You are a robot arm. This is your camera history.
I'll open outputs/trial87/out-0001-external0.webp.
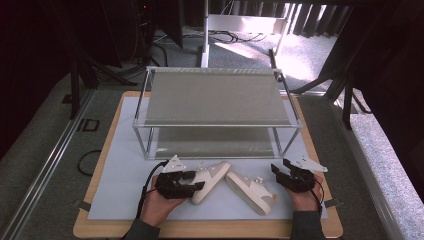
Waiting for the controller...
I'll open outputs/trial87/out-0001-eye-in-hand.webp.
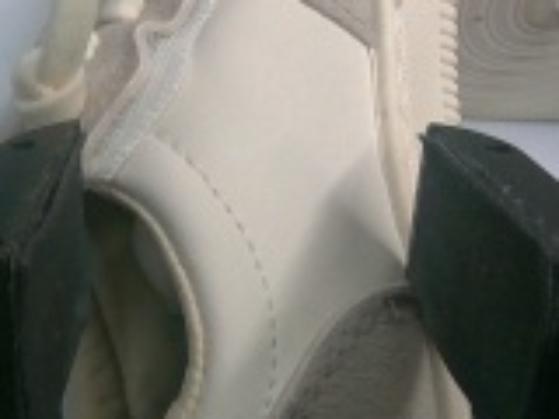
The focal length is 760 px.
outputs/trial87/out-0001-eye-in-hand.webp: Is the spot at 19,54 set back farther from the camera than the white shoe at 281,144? yes
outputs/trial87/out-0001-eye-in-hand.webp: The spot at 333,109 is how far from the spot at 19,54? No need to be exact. approximately 9 centimetres
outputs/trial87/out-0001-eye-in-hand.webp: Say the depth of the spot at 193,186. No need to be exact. approximately 11 centimetres
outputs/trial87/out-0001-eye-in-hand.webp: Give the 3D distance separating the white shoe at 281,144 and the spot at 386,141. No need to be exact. approximately 2 centimetres
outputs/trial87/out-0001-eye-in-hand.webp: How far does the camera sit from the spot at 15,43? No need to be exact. approximately 18 centimetres
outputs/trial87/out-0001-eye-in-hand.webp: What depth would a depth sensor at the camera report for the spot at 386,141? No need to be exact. approximately 13 centimetres
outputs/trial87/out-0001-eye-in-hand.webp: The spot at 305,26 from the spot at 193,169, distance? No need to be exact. approximately 4 centimetres
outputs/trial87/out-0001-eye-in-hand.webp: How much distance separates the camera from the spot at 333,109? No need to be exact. approximately 13 centimetres
